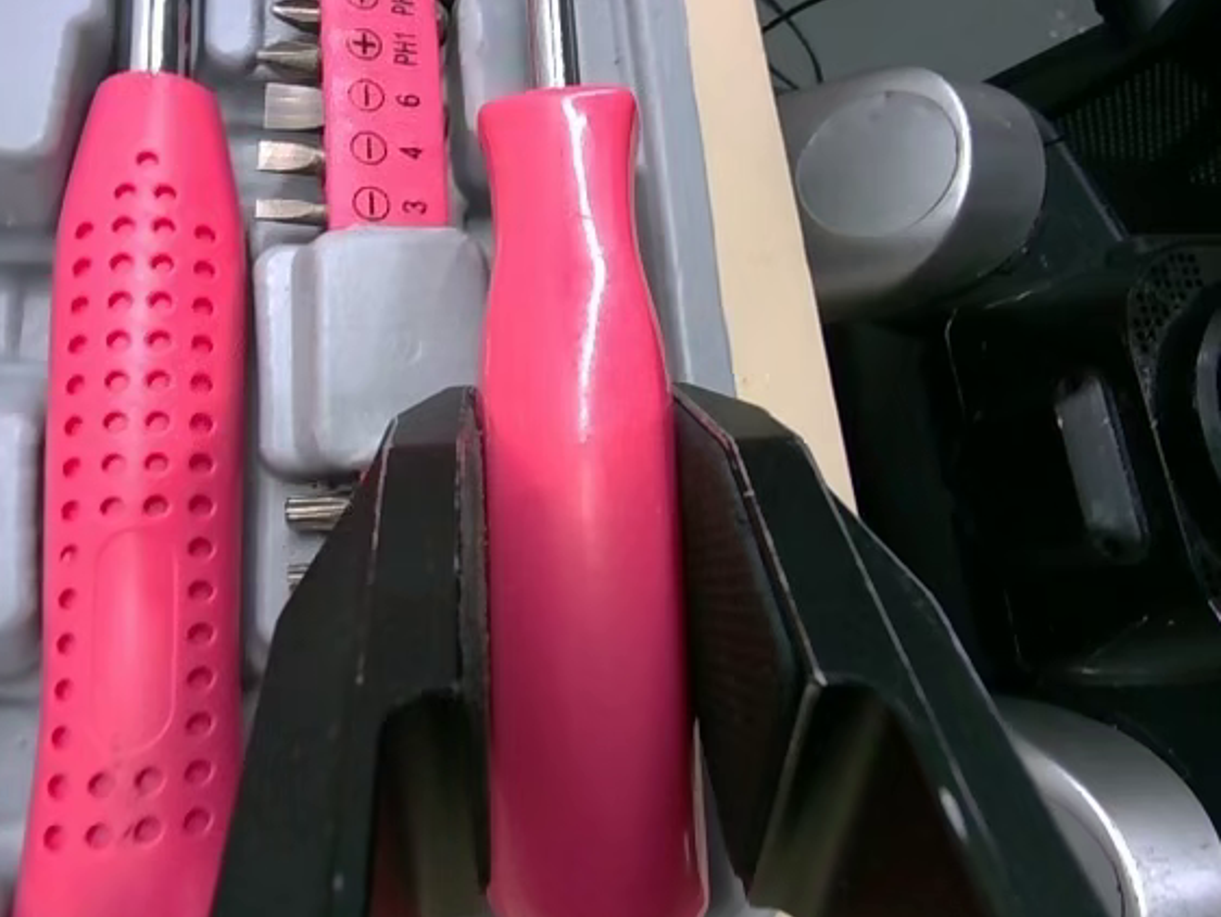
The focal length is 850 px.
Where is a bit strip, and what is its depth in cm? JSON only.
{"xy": [353, 74], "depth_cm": 11.0}
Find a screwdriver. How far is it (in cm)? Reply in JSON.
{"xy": [570, 387], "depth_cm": 8.6}
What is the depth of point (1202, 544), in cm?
23.7
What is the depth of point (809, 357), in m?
0.140
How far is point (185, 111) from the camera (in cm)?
10.2
